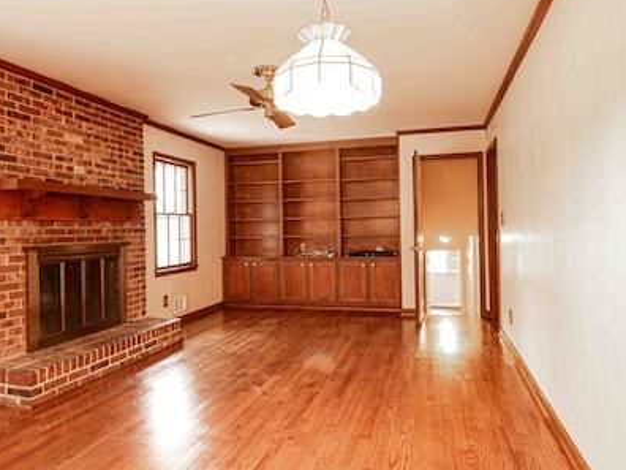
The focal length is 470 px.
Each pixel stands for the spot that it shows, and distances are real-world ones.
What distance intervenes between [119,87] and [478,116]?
3883 millimetres

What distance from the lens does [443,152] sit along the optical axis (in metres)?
6.04

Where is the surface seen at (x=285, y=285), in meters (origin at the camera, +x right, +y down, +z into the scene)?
(-0.39, 0.73, 6.91)

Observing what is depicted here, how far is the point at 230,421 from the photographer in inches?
117

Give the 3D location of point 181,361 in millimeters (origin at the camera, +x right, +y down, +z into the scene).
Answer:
(-1199, 1151, 4358)

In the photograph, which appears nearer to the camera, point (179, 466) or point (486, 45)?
point (179, 466)

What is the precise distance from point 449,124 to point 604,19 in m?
4.12

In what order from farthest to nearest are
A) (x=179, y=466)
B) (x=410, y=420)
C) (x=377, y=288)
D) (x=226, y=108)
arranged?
(x=377, y=288) > (x=226, y=108) > (x=410, y=420) > (x=179, y=466)

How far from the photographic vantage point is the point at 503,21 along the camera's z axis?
2.92 metres

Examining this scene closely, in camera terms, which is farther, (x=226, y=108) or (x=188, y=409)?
(x=226, y=108)

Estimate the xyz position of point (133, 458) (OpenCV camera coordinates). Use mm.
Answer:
(-943, 1174, 2535)

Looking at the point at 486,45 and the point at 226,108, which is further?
the point at 226,108

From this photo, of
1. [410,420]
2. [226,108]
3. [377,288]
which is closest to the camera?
[410,420]

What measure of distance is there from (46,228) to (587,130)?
159 inches

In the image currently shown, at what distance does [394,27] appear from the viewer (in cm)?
301

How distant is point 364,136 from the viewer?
663cm

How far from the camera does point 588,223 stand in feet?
6.72

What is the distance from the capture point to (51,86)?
4106 millimetres

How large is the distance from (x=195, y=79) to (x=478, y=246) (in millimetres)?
4134

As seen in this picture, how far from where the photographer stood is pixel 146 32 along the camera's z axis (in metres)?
3.10

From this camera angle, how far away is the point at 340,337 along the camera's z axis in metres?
5.14

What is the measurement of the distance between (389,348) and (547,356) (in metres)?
1.88

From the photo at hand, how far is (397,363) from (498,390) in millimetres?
957
